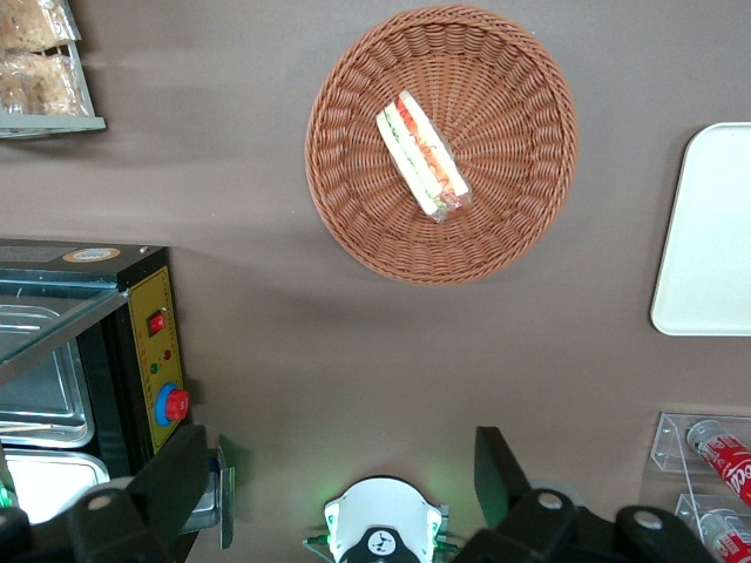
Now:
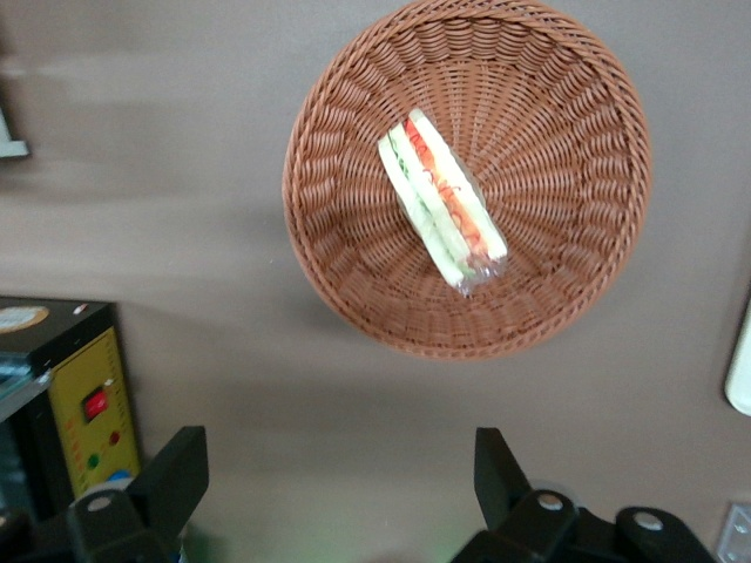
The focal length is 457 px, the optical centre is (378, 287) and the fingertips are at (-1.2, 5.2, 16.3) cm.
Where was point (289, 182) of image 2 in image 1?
[309, 145]
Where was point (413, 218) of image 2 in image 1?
[402, 170]
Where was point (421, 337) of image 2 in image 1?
[410, 267]
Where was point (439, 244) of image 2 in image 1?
[420, 186]
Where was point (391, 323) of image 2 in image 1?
[386, 257]
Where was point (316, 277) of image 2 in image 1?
[329, 219]
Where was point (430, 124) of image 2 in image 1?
[414, 102]
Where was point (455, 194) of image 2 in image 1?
[432, 151]
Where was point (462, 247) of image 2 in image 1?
[436, 187]
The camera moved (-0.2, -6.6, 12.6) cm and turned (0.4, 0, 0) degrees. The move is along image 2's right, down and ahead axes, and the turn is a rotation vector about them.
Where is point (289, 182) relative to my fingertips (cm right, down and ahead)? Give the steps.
In image 1: (309, 145)
Lens distortion: small
With the camera's turn undone = (309, 145) rotated by (-0.4, 0, 0) degrees = (309, 148)
Disparity in y = 148 - 182 = -34 px
Pixels from centre = 148 - 287 = -139 px
Depth = (focal length * move down - pixels from centre * move ahead) / disparity = (457 * (-6.6) - (-139) * 12.6) / (-34) = (-3016.2 - (-1751.4)) / (-34) = -1264.8 / (-34) = 37.2 cm
Right of the camera: about -7.4 cm
Down from the camera: about -8.7 cm
Offset = (right, down, depth) - fingertips = (-7.4, -8.7, 37.2) - (-1.2, 5.2, 16.3) = (-6.2, -13.9, 20.9) cm
Between the fingers? no
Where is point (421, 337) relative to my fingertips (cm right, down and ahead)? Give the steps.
In image 1: (410, 267)
Lens distortion: small
With the camera's turn undone = (410, 267) rotated by (-0.4, 0, 0) degrees = (410, 270)
Disparity in y = 270 - 337 = -67 px
Pixels from centre = 270 - 287 = -17 px
Depth = (focal length * move down - pixels from centre * move ahead) / disparity = (457 * (-6.6) - (-17) * 12.6) / (-67) = (-3016.2 - (-214.2)) / (-67) = -2802 / (-67) = 41.8 cm
Right of the camera = (x - centre x) * depth / focal length = (421 - 378) * 41.8 / 457 = 3.9 cm
Down from the camera = (y - centre y) * depth / focal length = (337 - 287) * 41.8 / 457 = 4.6 cm
Offset = (right, down, depth) - fingertips = (3.9, 4.6, 41.8) - (-1.2, 5.2, 16.3) = (5.1, -0.6, 25.5) cm
Between the fingers? no
